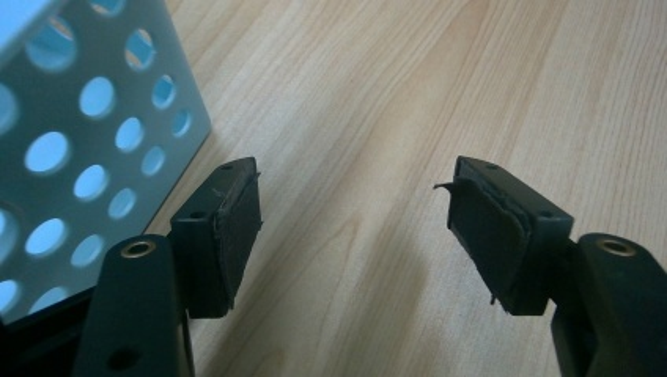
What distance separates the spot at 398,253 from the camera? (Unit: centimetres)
The depth is 11.8 centimetres.
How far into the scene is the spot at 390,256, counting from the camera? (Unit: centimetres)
Depth: 11.7 centimetres.
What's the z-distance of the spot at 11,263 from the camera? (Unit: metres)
Close to 0.070 metres.
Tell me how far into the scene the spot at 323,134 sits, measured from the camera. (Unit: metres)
Roughly 0.135 metres.
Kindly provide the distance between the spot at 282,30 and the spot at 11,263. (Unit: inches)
Roughly 5.1 inches in a straight line.
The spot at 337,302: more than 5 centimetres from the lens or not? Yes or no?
yes
